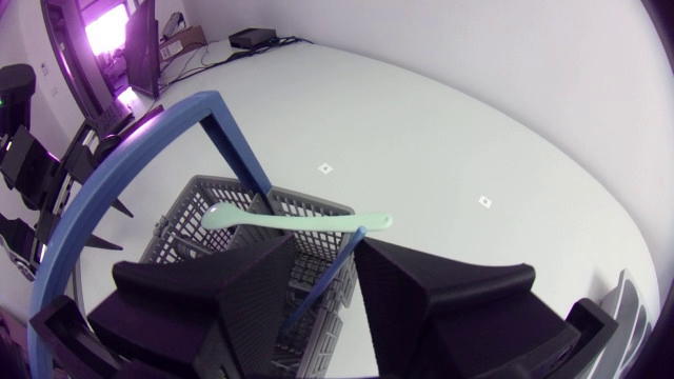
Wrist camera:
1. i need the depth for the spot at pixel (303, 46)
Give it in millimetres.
743 millimetres.
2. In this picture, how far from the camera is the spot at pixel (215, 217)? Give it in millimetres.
About 166 millimetres from the camera.
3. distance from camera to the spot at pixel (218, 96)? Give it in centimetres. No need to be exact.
About 11 centimetres.
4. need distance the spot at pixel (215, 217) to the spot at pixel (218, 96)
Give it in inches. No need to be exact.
The distance is about 4 inches.
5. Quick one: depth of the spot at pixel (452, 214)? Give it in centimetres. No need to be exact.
About 27 centimetres.
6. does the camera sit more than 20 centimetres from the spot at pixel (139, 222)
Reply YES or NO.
YES.
